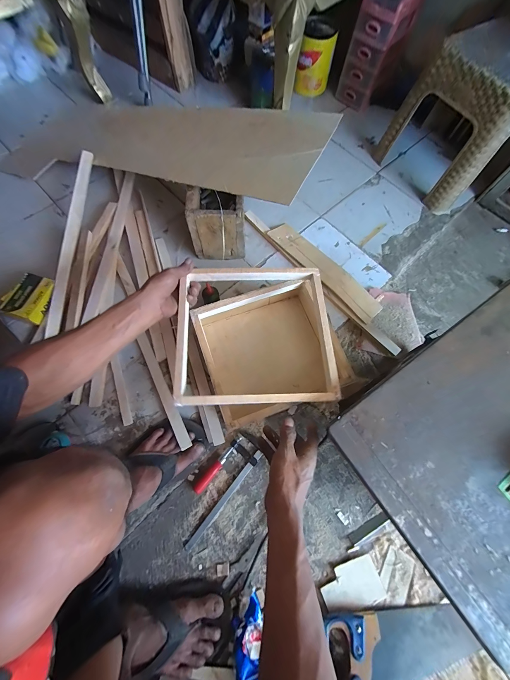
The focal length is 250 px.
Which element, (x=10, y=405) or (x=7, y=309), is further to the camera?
(x=7, y=309)

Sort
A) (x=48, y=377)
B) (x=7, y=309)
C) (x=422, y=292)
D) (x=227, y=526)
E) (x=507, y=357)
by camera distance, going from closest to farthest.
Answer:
(x=48, y=377) < (x=507, y=357) < (x=227, y=526) < (x=7, y=309) < (x=422, y=292)

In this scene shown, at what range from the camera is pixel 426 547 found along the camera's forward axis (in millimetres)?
332

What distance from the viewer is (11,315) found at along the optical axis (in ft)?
1.970

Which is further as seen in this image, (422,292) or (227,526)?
(422,292)

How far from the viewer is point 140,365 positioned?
62.9 centimetres

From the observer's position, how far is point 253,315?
0.656 m

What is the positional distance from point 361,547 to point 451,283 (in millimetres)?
742

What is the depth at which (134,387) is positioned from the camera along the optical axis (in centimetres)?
61.1

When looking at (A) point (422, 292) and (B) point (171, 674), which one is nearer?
(B) point (171, 674)

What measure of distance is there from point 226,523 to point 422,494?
390 mm

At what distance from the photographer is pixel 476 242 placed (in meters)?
0.809

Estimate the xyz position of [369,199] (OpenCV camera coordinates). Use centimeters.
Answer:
(37.9, -46.2, 83.0)

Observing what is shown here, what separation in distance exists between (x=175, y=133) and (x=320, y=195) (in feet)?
1.508

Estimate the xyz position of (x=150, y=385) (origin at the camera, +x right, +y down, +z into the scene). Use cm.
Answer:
(-25.4, 11.1, 61.4)

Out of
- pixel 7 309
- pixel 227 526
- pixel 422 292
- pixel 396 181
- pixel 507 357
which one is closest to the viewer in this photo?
pixel 507 357

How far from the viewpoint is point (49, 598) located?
6.11 inches

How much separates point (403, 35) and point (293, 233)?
2.643 feet

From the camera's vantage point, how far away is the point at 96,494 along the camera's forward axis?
19.2 centimetres

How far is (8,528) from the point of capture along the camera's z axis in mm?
152

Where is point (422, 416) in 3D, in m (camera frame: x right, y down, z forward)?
(0.260, 0.118, 0.390)

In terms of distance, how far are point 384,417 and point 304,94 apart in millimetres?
1230

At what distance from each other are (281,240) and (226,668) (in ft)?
3.097
